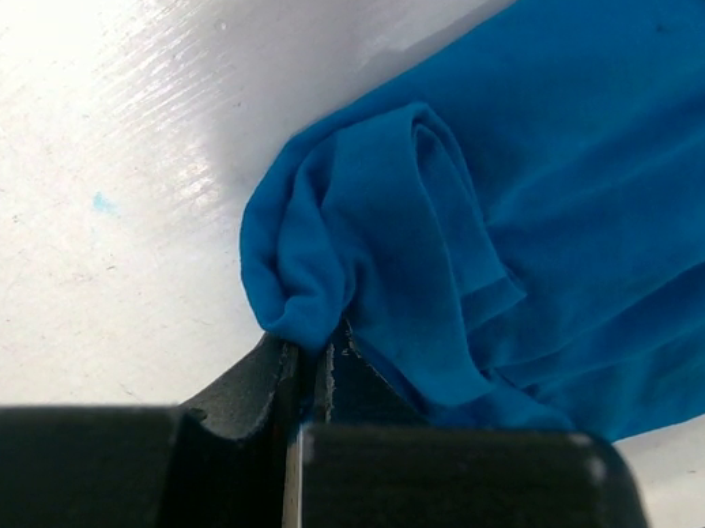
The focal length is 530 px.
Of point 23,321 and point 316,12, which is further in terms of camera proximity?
point 23,321

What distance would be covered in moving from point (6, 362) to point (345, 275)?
12.3 cm

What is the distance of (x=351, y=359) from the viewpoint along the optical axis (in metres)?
0.10

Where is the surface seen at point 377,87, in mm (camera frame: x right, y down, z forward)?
(6, -43, 129)

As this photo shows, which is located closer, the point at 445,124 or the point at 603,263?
the point at 445,124

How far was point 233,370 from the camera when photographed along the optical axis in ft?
0.31

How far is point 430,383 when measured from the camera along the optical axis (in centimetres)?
16.9

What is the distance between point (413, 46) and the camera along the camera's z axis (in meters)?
0.12

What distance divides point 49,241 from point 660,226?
176mm

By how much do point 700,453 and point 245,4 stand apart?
0.29m

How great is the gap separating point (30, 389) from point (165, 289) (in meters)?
0.07

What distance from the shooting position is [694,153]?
5.69 inches

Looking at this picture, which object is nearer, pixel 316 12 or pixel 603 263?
pixel 316 12

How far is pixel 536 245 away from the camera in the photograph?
15.8cm

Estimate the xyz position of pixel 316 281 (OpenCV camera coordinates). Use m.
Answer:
(-0.009, 0.004, 0.135)

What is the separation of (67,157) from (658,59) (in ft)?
0.48

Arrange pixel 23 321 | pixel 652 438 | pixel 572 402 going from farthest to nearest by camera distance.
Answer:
pixel 652 438
pixel 572 402
pixel 23 321

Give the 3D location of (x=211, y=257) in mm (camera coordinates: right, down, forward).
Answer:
(-42, -2, 157)

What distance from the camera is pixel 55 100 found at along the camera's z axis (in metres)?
0.12

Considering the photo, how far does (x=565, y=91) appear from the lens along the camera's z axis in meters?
0.13

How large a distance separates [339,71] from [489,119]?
39 mm

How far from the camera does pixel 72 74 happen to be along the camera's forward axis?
0.12 m

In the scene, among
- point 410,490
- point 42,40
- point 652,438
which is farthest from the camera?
point 652,438
